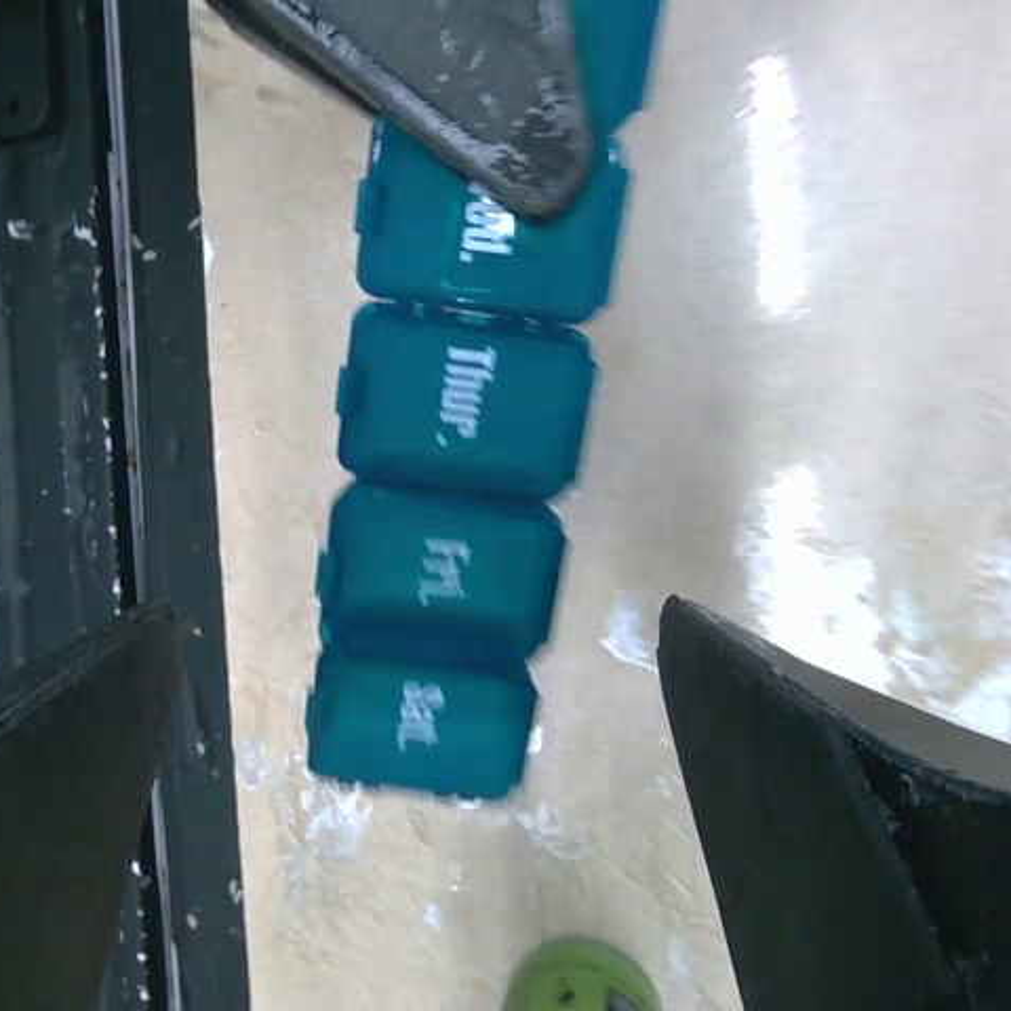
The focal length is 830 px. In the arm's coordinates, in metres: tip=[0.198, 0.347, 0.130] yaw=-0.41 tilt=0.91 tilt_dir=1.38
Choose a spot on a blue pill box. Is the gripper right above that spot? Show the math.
Blue pill box: pixel (441, 243)
Where the gripper would land: (415, 618)
Error right in the image ≈ 0.010 m
Error up in the image ≈ 0.060 m
Image right, in the arm's axes = (cos(yaw), sin(yaw)) = (cos(-0.41), sin(-0.41)) = (0.917, -0.399)
Image up, in the arm's axes = (-sin(yaw), cos(yaw)) = (0.399, 0.917)
Move = error right * image right + error up * image up = 0.010 * (0.917, -0.399) + 0.060 * (0.399, 0.917) = (0.033, 0.051) m
Goal = tip + move = (0.198, 0.347) + (0.033, 0.051) = (0.231, 0.398) m
Length of the move = sqrt(0.033^2 + 0.051^2) = 0.061 m
Lined up (within 0.02 m)? 0.061 >= 0.02, so no
